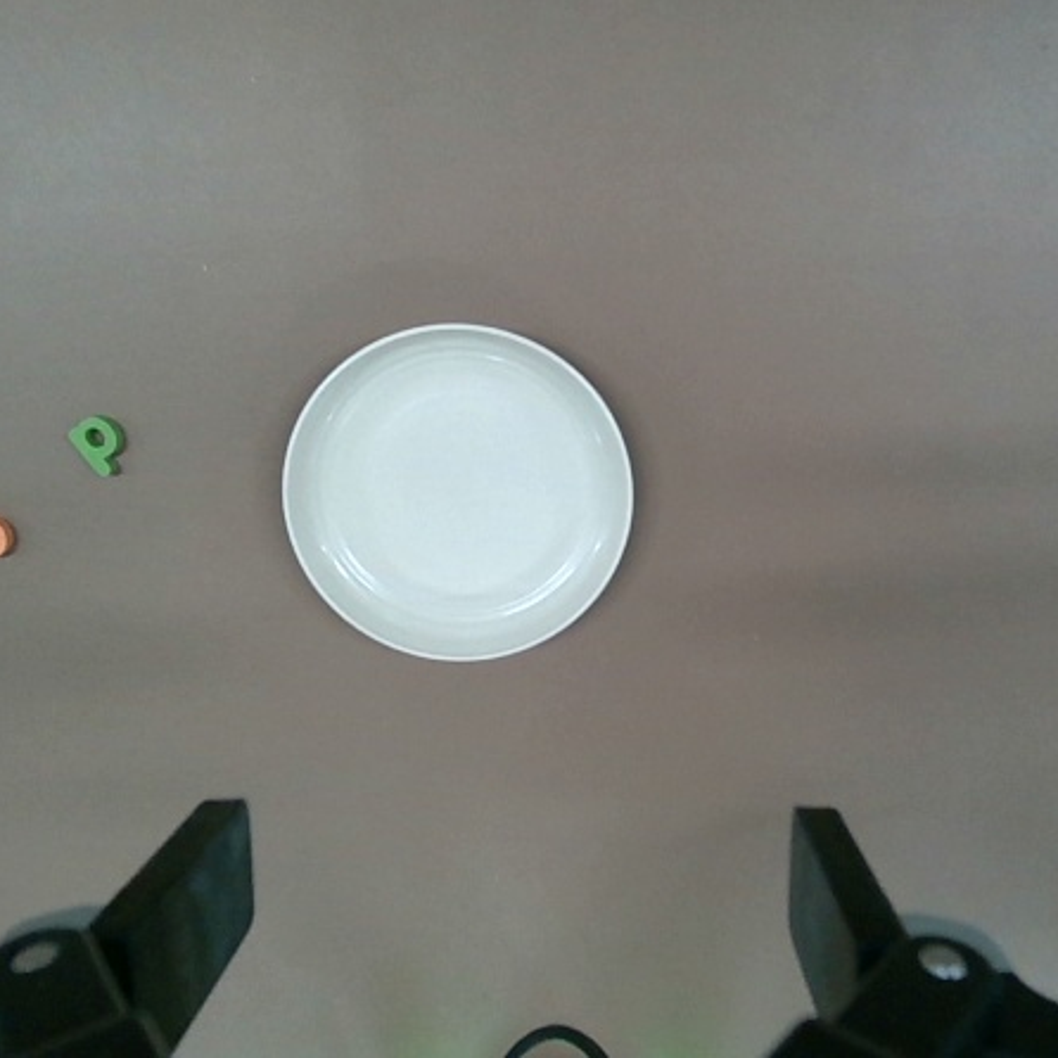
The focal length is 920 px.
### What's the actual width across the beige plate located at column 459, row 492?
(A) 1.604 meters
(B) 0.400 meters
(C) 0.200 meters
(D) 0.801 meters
C

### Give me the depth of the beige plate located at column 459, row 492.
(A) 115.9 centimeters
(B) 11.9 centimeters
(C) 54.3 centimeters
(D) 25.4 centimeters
C

